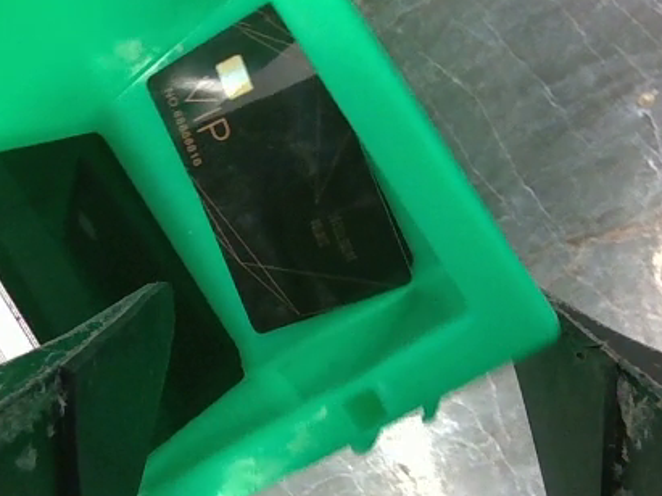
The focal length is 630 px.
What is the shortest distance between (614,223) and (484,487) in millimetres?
87

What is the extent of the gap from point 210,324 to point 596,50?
0.135m

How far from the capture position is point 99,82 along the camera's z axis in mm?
188

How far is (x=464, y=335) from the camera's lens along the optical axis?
10.8cm

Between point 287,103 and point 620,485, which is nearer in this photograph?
point 620,485

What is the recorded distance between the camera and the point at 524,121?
167 mm

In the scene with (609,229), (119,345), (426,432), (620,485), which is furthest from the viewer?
(426,432)

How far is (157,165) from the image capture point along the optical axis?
200mm

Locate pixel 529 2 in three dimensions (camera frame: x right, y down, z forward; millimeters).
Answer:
(52, -64, 161)

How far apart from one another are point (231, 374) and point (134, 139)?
80 mm

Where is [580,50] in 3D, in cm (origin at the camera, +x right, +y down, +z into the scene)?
(6.5, -5.1, 15.9)

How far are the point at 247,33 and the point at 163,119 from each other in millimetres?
38

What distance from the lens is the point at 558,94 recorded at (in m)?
0.163

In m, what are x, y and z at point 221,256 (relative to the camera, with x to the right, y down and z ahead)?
(-0.034, 0.003, 0.198)

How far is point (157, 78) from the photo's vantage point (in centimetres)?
19.0

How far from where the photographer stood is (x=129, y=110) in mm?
200

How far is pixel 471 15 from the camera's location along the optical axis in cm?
16.6

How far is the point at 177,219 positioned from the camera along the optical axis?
201 millimetres

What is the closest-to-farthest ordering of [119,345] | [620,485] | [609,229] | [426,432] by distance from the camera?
1. [620,485]
2. [119,345]
3. [609,229]
4. [426,432]

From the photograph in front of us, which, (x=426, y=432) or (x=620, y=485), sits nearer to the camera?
(x=620, y=485)

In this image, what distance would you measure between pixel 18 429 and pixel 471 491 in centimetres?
14.5

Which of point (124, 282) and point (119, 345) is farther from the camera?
point (124, 282)

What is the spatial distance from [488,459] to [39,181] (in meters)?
0.154
